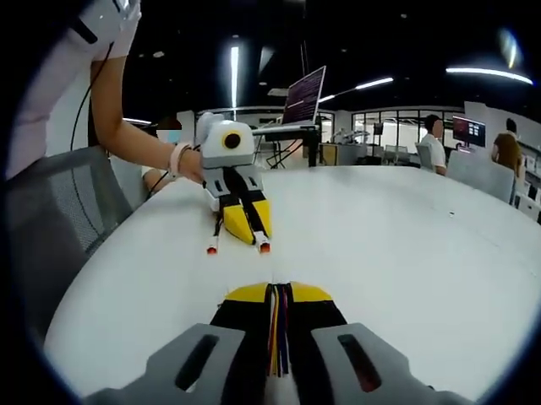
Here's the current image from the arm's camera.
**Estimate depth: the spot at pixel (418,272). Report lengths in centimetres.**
The camera is 12.0 centimetres from the spot at pixel (418,272).

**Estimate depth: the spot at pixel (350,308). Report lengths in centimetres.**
The camera is 10.3 centimetres from the spot at pixel (350,308).

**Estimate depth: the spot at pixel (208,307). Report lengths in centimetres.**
The camera is 10.8 centimetres from the spot at pixel (208,307).

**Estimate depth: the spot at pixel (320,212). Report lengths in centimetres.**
The camera is 26.5 centimetres from the spot at pixel (320,212).

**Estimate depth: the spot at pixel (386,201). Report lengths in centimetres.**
The camera is 30.3 centimetres from the spot at pixel (386,201).

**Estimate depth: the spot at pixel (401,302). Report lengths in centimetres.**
The camera is 9.6 centimetres from the spot at pixel (401,302).

